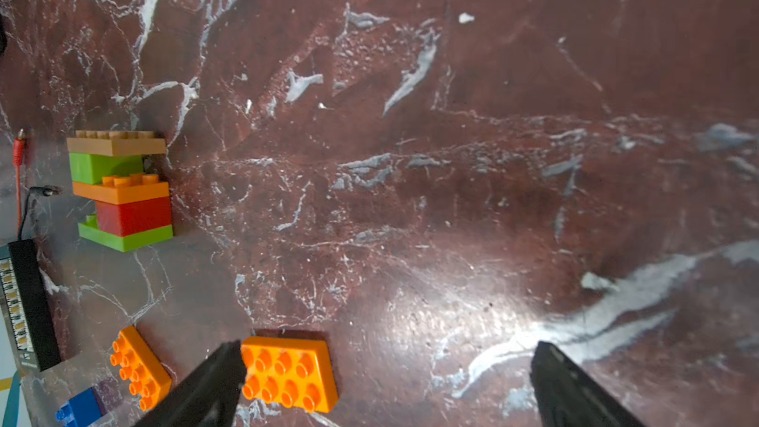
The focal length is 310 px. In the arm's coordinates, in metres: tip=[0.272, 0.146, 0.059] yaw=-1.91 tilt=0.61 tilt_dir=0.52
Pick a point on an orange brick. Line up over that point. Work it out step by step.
Orange brick: at (289, 374)
Where the gripper would land: (438, 293)
Gap right in the picture ≈ -0.082 m
Gap up in the picture ≈ -0.058 m
Picture right, in the arm's axes = (cos(yaw), sin(yaw)) = (cos(-1.91), sin(-1.91)) = (-0.333, -0.943)
Picture up, in the arm's axes = (-sin(yaw), cos(yaw)) = (0.943, -0.333)
Move = gap right * picture right + gap up * picture up = -0.082 * (-0.333, -0.943) + (-0.058) * (0.943, -0.333) = (-0.027, 0.097) m
Goal = tip + move = (0.272, 0.146) + (-0.027, 0.097) = (0.245, 0.243) m
Distance to move = sqrt((-0.027)^2 + 0.097^2) = 0.101 m
Lined up before the move (within 0.02 m)? 0.101 >= 0.02, so no
